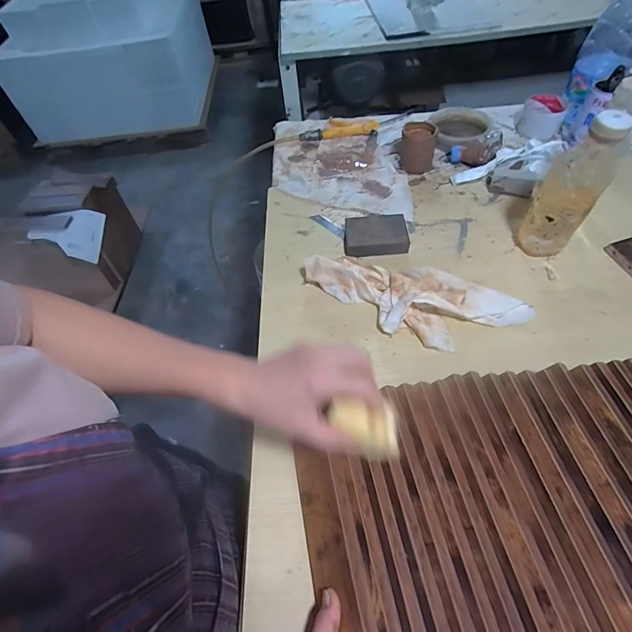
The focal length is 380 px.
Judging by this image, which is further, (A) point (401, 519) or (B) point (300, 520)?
(B) point (300, 520)

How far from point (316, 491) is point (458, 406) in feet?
0.587

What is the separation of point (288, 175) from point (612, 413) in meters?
0.645

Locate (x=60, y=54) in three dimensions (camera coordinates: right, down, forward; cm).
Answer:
(-145.0, -148.4, 213.8)

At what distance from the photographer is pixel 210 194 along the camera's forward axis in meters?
2.159

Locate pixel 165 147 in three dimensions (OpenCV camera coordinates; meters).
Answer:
(-1.012, -1.134, 2.533)

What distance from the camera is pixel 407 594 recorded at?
1.059 feet

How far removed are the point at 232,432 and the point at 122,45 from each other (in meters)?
2.210

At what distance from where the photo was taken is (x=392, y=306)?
530mm

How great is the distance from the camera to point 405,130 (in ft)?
2.348

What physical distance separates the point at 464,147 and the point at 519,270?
1.021 feet

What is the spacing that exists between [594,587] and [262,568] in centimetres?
29.8

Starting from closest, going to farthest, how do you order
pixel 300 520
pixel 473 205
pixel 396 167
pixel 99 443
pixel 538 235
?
pixel 99 443, pixel 300 520, pixel 538 235, pixel 473 205, pixel 396 167

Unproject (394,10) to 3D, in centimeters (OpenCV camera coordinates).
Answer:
(24.4, -95.0, 117.2)

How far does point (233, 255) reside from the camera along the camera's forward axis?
74.23 inches

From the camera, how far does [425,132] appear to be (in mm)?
704

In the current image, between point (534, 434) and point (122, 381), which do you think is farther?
point (534, 434)

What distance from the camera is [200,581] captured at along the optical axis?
1.001ft

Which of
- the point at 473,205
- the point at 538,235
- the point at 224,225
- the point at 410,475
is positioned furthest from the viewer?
the point at 224,225

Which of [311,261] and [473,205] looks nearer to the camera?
[311,261]

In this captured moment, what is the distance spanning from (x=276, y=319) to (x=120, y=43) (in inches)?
91.91

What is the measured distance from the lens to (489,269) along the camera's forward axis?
1.913 ft

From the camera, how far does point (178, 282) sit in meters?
1.793
